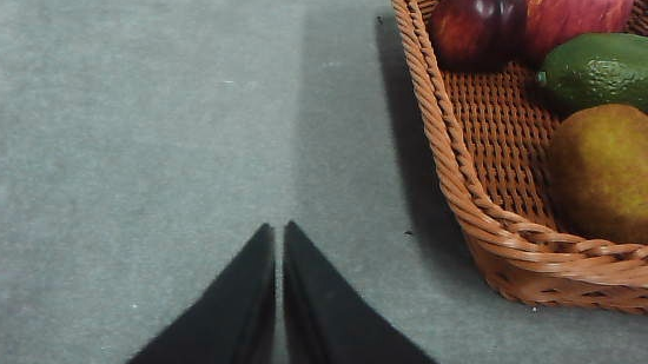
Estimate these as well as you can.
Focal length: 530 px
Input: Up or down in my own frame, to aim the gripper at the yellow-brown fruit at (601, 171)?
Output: down
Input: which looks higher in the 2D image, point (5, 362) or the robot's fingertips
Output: the robot's fingertips
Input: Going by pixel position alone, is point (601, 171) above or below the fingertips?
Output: above
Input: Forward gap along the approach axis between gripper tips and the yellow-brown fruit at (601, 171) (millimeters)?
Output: roughly 120 mm
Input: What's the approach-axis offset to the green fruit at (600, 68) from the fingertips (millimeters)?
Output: roughly 194 mm
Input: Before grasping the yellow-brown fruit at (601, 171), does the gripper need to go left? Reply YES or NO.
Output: NO
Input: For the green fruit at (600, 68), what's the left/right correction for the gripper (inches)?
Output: right by 7 in
